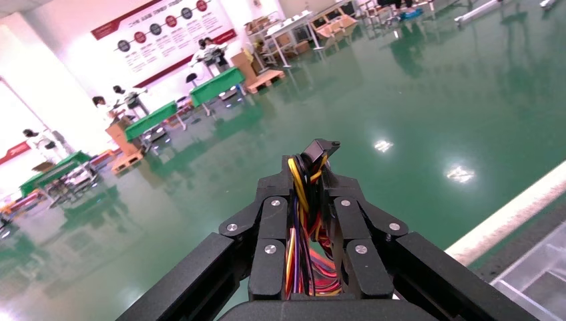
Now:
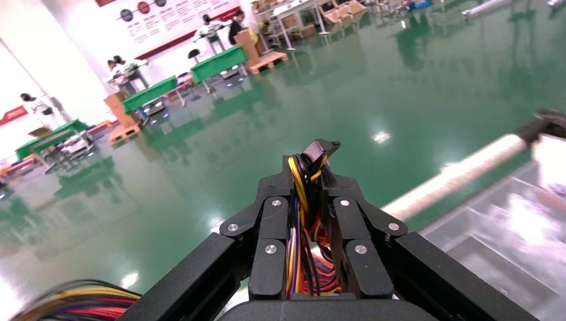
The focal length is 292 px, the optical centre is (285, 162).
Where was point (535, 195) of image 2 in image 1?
out of view
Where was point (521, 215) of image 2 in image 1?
out of view
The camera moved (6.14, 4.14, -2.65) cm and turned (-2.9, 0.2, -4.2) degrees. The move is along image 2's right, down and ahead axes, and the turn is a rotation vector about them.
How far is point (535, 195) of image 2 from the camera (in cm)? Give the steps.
In image 1: out of view, so can't triangulate
Depth ≈ 35.7 cm
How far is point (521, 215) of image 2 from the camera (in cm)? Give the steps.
In image 1: out of view, so can't triangulate
Depth ≈ 34.1 cm
